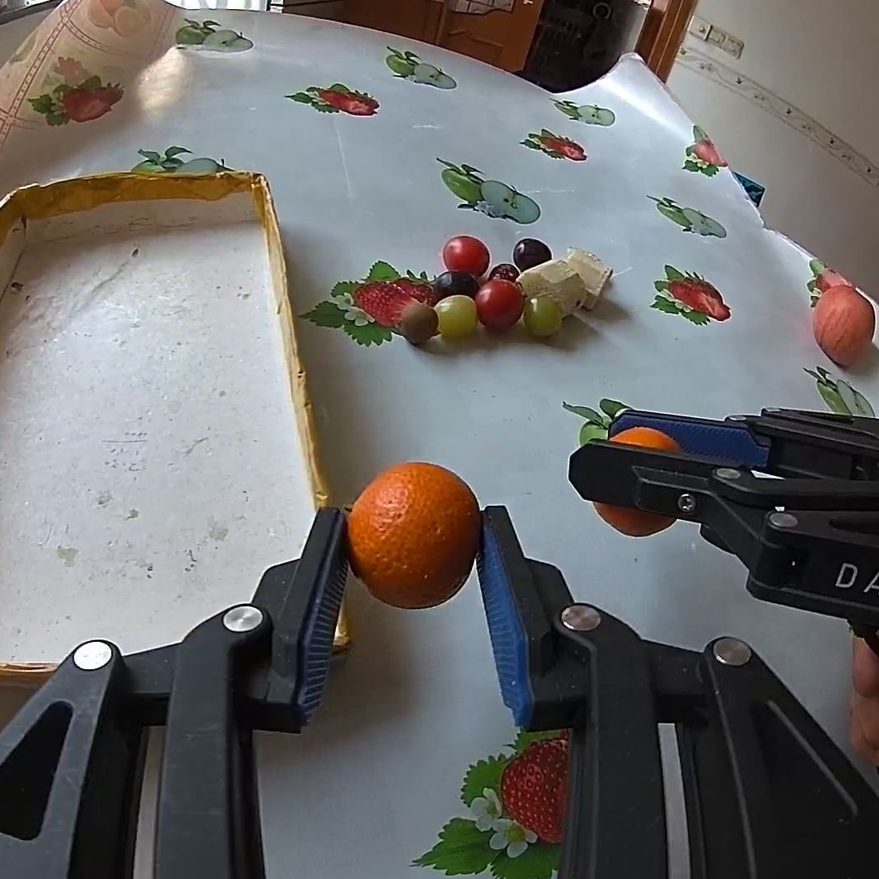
Would the camera flash's light be stronger by the time it reached the apple than at the orange at column 413, row 546?

no

Because of the apple, which side of the frame is the safe lane, right or left?

left

Suppose the apple and the orange at column 413, row 546 swapped spots. In the image, which side of the apple would the orange at column 413, row 546 then be on: left or right?

right

Measuring distance in pixels from the image's bottom edge, which of the apple or the orange at column 413, row 546 is farther?

the apple

